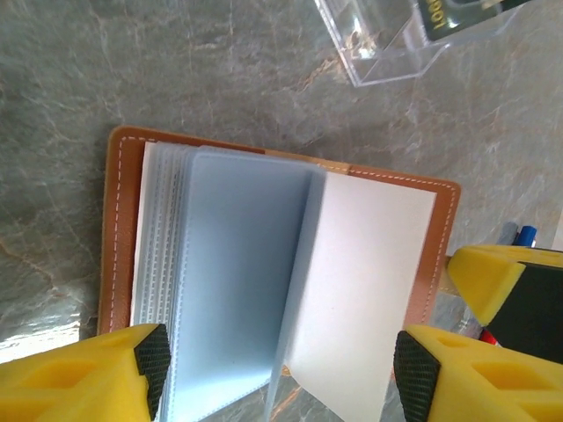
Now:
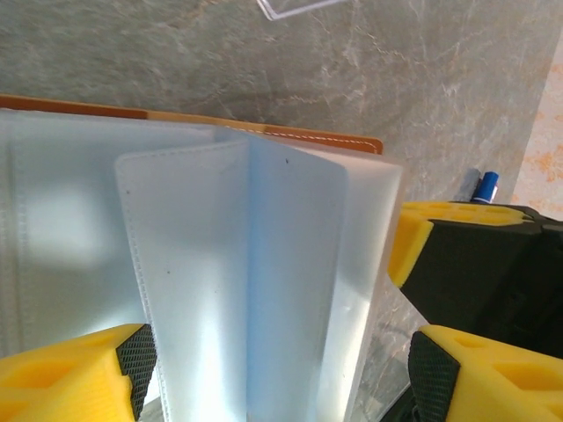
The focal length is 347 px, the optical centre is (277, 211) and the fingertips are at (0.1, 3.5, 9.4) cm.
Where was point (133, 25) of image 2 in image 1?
[268, 88]
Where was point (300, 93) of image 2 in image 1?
[372, 143]
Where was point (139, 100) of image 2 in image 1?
[264, 141]
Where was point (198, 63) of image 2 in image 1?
[305, 117]
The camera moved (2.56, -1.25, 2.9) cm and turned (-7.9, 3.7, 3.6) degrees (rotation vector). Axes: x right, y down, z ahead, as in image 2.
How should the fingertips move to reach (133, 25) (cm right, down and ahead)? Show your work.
Same point in image 1: (268, 88)
Lens distortion: small
Corrected for the turn = (268, 88) rotated by (7.9, -3.7, -3.6) degrees = (234, 32)
Shift in x = 234 - 133 = 101 px
Pixels from centre = 234 - 277 = -43 px
Depth = (focal length * move right - pixels from centre * move ahead) / shift = (347 * 2.56 - (-43) * 2.9) / 101 = (888.32 - (-124.7)) / 101 = 1013.02 / 101 = 10.0 cm
Right of the camera = (x - centre x) * depth / focal length = (133 - 277) * 10.0 / 347 = -4.1 cm
Down from the camera = (y - centre y) * depth / focal length = (25 - 211) * 10.0 / 347 = -5.4 cm
From the fingertips = (right, down, depth) - fingertips = (-4.1, -5.4, 10.0) - (0.1, 3.5, 9.4) = (-4.2, -8.9, 0.6) cm
Between the fingers? no
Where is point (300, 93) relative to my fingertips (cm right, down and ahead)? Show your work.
Same point in image 1: (372, 143)
Lens distortion: small
Corrected for the turn = (372, 143) rotated by (7.9, -3.7, -3.6) degrees = (345, 88)
Shift in x = 345 - 300 = 45 px
Pixels from centre = 345 - 277 = 68 px
Depth = (focal length * move right - pixels from centre * move ahead) / shift = (347 * 2.56 - 68 * 2.9) / 45 = (888.32 - 197.2) / 45 = 691.12 / 45 = 15.4 cm
Right of the camera = (x - centre x) * depth / focal length = (300 - 277) * 15.4 / 347 = 1.0 cm
Down from the camera = (y - centre y) * depth / focal length = (93 - 211) * 15.4 / 347 = -5.2 cm
From the fingertips = (right, down, depth) - fingertips = (1.0, -5.2, 15.4) - (0.1, 3.5, 9.4) = (0.9, -8.7, 6.0) cm
Between the fingers? no
